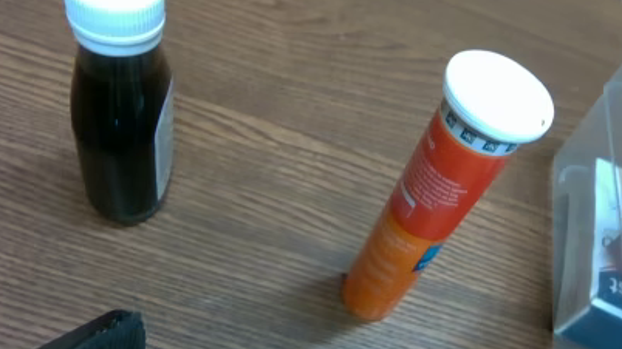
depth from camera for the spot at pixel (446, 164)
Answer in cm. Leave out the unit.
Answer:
14.5
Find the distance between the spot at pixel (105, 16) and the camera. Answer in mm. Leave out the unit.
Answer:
164
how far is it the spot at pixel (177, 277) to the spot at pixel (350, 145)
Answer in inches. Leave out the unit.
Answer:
4.8
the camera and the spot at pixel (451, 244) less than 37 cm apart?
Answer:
yes
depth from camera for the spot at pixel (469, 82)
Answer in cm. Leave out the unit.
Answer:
13.5
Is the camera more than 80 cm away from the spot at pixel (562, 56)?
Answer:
no
